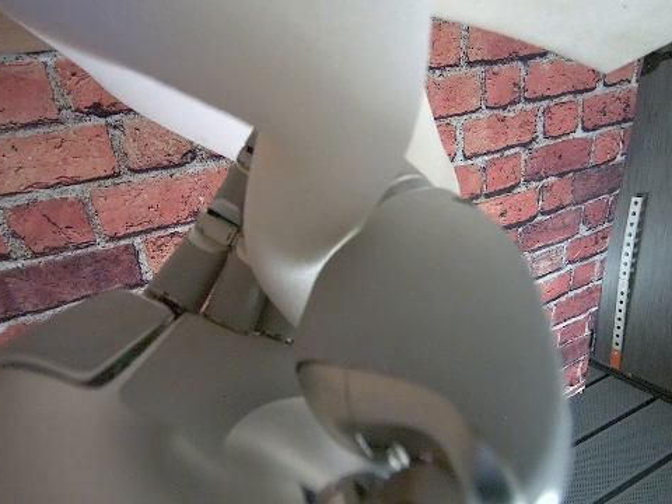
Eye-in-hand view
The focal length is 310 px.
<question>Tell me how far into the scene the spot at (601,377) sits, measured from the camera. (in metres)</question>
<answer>1.94m.</answer>
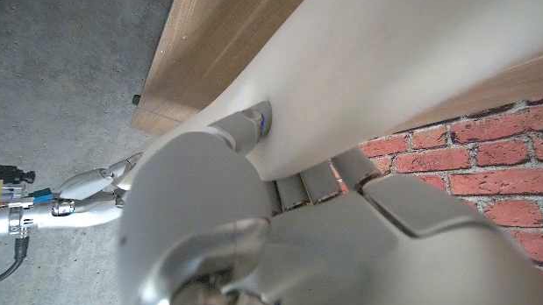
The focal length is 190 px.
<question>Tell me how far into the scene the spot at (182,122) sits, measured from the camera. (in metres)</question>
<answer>0.74m.</answer>
